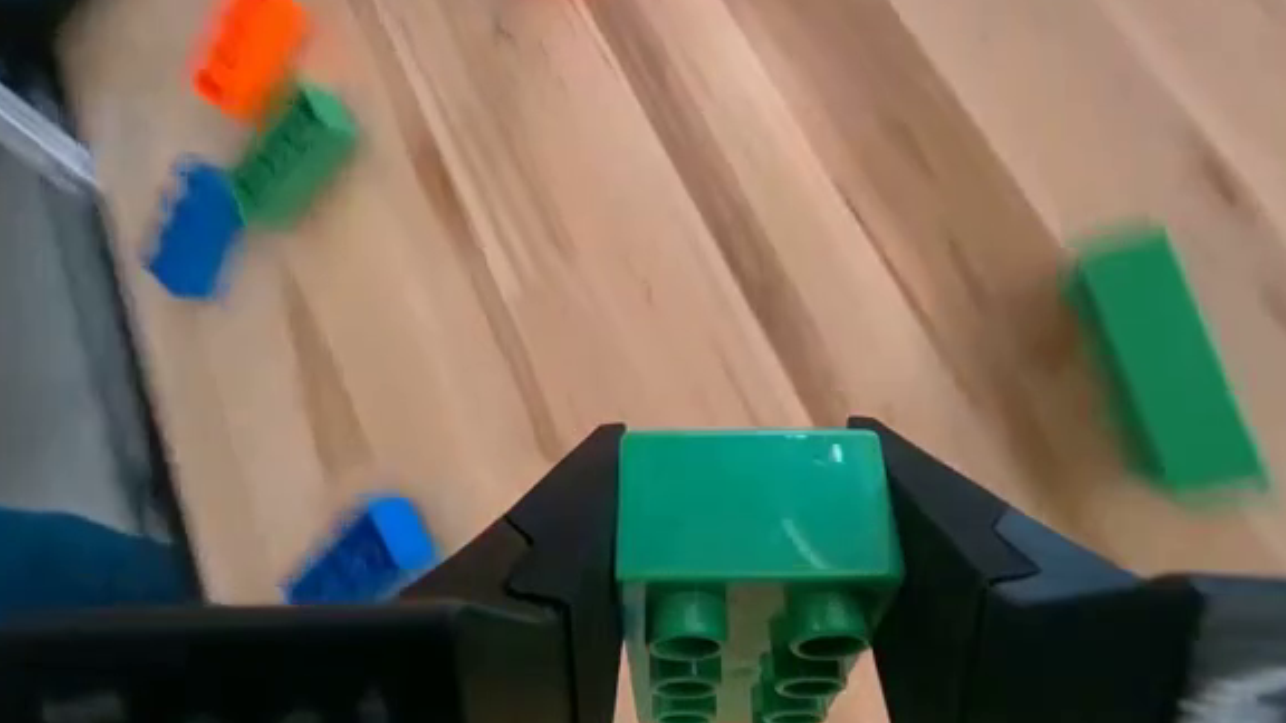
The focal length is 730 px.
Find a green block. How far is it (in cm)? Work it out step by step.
Location: (755, 536)
Endpoints: (617, 579), (900, 579)
Apparent size = 900 - 617 = 283 px
Physical size ≈ 3.0 cm
Depth = focal length · physical size / apparent size = 730 · 3.0 / 283 = 7.7 cm
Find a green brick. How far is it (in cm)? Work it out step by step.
Location: (1128, 291)
Endpoints: (1105, 237), (1208, 487)
Apparent size = √((1208 - 1105)² + (487 - 237)²) = 270 px
Physical size ≈ 6.2 cm
Depth = focal length · physical size / apparent size = 730 · 6.2 / 270 = 16.8 cm
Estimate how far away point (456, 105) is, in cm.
30.8
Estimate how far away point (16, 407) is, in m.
0.454
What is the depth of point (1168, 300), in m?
0.168
